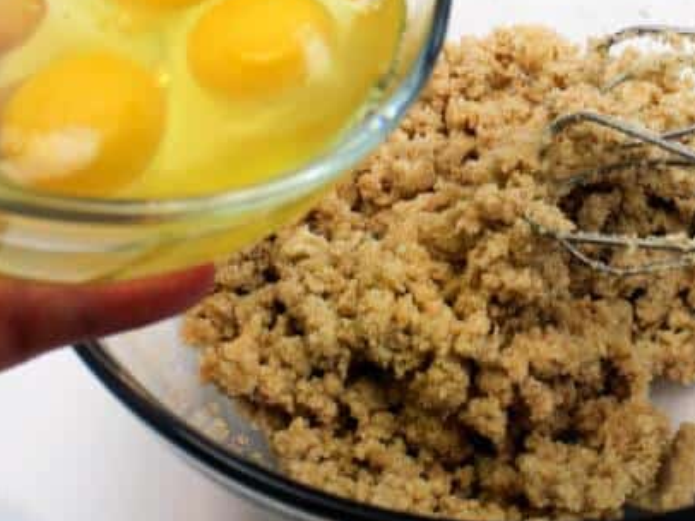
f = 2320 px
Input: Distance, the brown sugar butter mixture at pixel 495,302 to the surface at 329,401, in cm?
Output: around 5.1 centimetres
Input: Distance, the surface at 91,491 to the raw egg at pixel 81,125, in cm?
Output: around 17.9 centimetres
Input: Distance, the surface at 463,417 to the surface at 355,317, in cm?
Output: around 3.8 centimetres
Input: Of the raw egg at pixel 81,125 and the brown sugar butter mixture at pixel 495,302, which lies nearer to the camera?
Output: the raw egg
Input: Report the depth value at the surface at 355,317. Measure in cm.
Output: around 60.6 centimetres
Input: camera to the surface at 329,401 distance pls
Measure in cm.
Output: around 60.4 centimetres
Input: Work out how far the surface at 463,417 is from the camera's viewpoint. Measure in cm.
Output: around 60.3 centimetres
